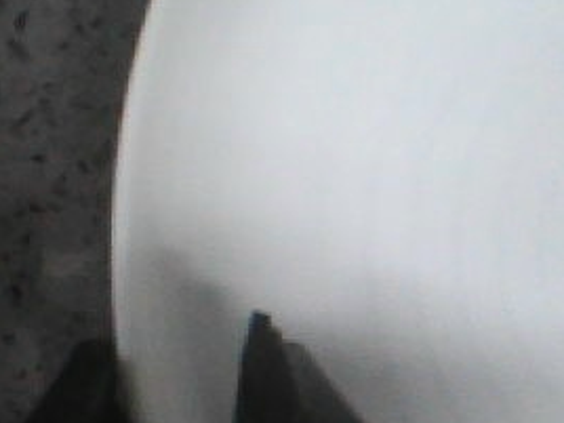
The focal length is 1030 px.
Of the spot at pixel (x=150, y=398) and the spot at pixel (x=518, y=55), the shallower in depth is the spot at pixel (x=150, y=398).
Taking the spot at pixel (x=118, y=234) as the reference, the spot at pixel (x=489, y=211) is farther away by 2.1cm.
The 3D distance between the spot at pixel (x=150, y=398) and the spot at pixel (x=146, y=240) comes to 2.0cm.
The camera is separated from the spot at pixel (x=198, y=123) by 13.6cm.
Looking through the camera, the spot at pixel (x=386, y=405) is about 14.7cm away.
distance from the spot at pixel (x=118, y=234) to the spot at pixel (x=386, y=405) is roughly 4.5cm
